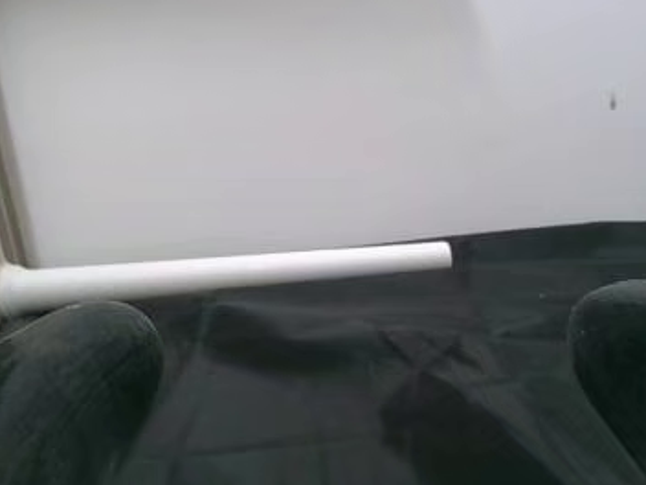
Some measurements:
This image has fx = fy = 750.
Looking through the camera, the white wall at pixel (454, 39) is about 647 millimeters away.
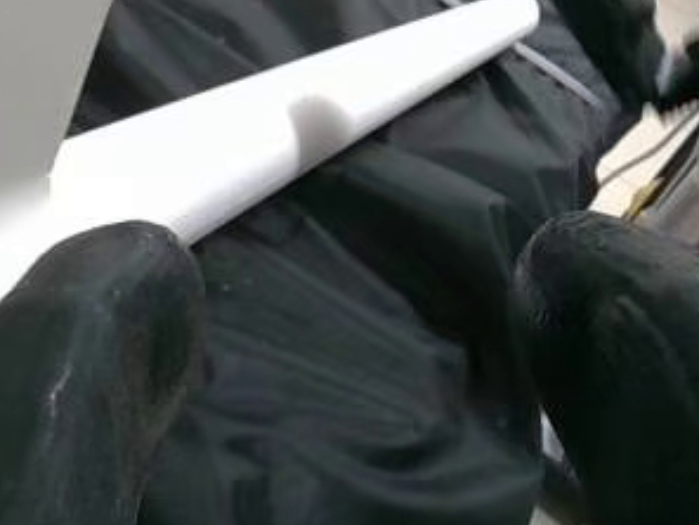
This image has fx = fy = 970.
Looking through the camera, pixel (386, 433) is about 257 millimeters away.
